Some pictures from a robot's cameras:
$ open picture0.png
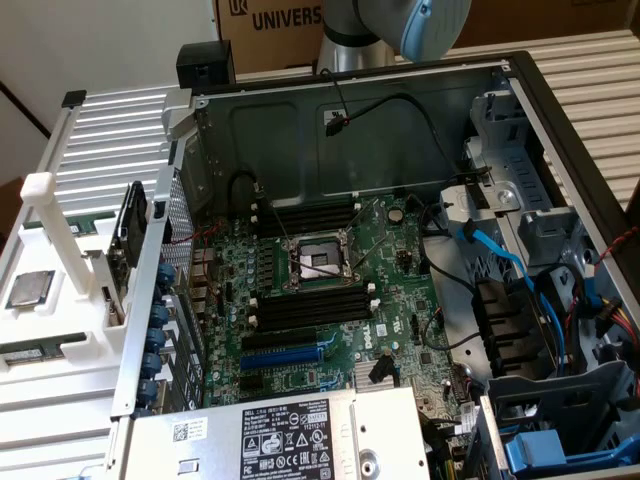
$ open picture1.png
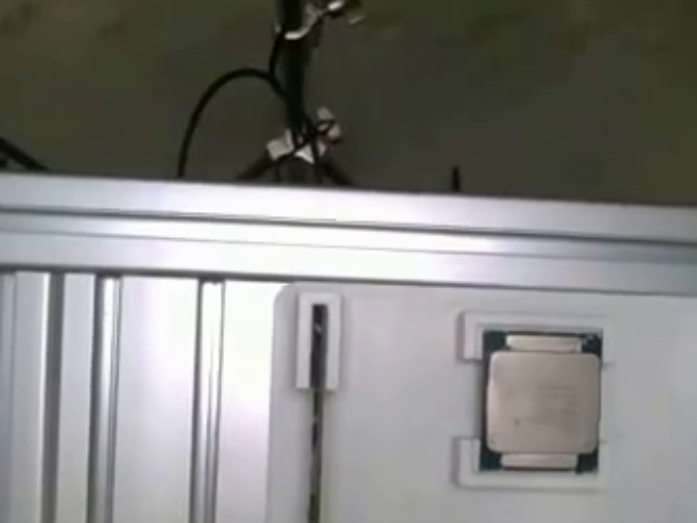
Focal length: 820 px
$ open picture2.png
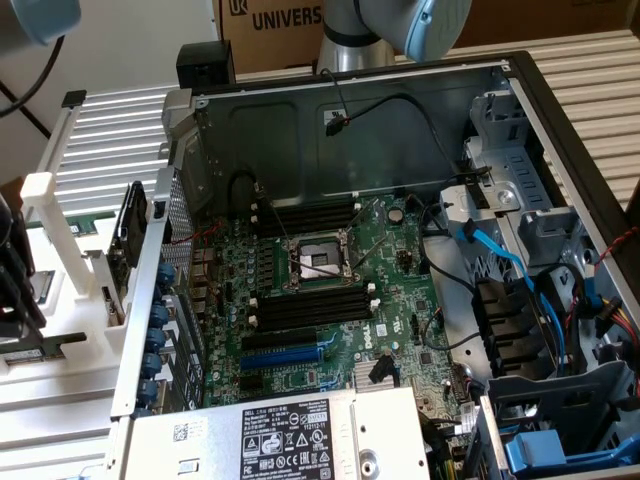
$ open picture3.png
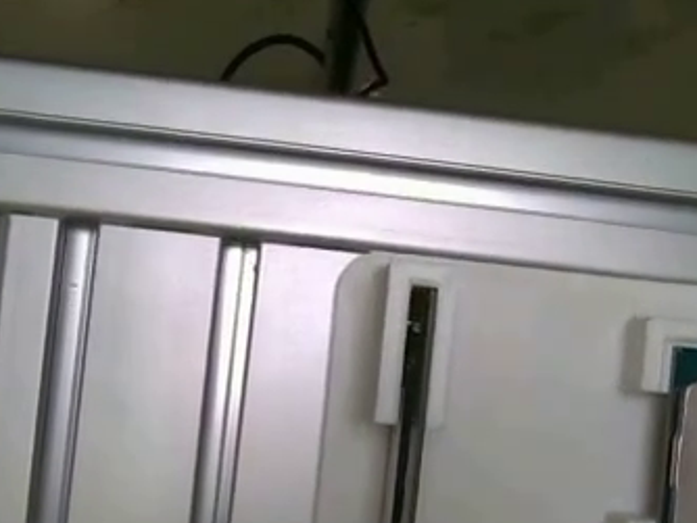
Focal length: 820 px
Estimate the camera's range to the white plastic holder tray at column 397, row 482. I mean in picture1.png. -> around 30.2 cm
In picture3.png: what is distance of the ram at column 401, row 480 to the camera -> around 18.4 cm
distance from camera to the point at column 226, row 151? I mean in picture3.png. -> around 20.7 cm
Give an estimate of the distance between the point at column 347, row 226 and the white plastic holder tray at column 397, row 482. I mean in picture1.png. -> around 10.0 cm
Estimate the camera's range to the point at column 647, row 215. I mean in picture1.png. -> around 32.9 cm
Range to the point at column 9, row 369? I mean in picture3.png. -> around 19.5 cm
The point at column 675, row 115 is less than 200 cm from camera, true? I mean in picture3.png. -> yes
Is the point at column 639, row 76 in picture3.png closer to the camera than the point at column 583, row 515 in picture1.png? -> no
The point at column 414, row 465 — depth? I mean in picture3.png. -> around 18.4 cm
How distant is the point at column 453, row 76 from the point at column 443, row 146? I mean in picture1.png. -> around 10.5 cm
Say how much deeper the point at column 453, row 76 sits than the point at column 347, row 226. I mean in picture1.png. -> around 88.7 cm
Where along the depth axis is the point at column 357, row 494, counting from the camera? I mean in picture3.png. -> around 19.0 cm
